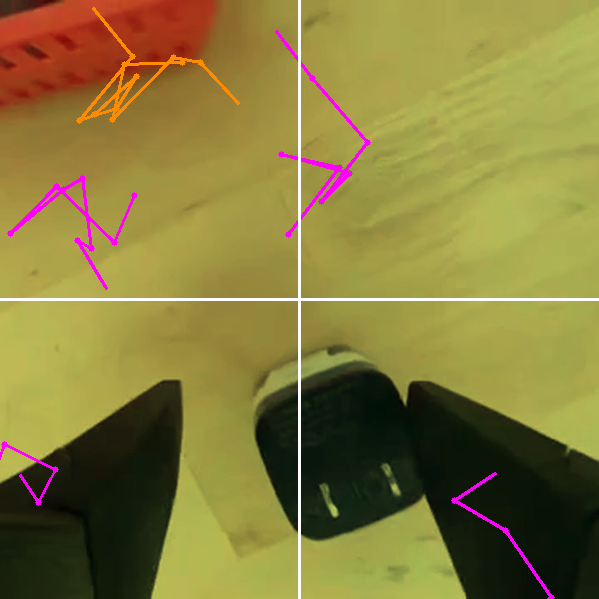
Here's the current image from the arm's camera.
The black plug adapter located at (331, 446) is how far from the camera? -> 11 cm.
